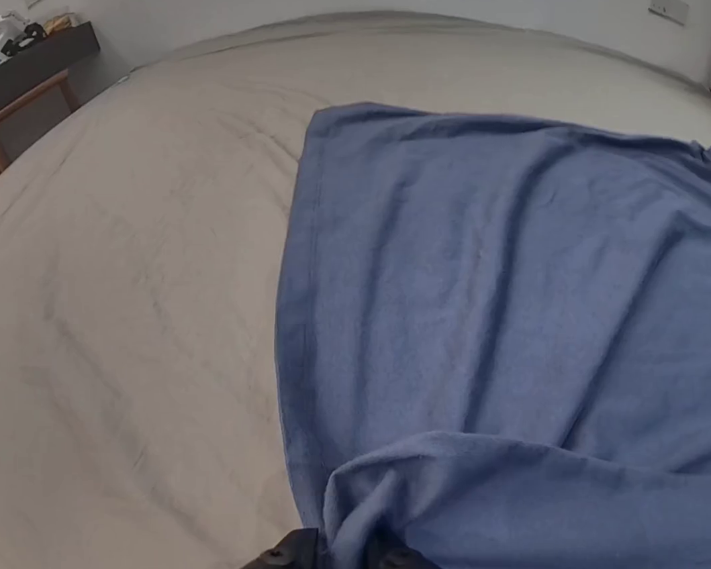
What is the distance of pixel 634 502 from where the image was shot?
11.2 centimetres

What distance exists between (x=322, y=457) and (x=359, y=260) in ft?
0.399

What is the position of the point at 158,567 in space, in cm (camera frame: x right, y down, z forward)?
(-8.6, 11.7, 11.7)

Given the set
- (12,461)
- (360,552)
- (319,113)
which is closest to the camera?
(360,552)

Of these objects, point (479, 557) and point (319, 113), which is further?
point (319, 113)

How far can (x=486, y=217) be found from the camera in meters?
0.259

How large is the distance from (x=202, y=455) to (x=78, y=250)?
243 mm

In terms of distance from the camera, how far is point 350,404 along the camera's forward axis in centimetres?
16.4

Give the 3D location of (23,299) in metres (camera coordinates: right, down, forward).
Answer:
(-0.280, -0.004, 0.245)

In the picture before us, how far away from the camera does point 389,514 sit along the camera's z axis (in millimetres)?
100

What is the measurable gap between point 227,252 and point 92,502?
17.5 centimetres

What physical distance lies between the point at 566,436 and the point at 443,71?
57.2 centimetres

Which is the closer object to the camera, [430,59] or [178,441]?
[178,441]

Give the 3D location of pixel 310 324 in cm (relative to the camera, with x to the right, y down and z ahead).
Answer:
(-2.4, 2.1, 19.8)

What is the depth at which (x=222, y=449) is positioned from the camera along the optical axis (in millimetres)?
156

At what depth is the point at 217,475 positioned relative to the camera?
5.80 inches

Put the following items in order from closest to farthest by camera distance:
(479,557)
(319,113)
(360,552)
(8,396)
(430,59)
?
(360,552) < (479,557) < (8,396) < (319,113) < (430,59)

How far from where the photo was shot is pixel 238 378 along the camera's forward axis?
0.595 feet

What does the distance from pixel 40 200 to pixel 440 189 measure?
478 millimetres

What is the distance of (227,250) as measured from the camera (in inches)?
9.92

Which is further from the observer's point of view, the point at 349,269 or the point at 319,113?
the point at 319,113

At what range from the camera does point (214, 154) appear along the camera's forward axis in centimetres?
36.8

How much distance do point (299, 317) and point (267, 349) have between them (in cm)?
2.5
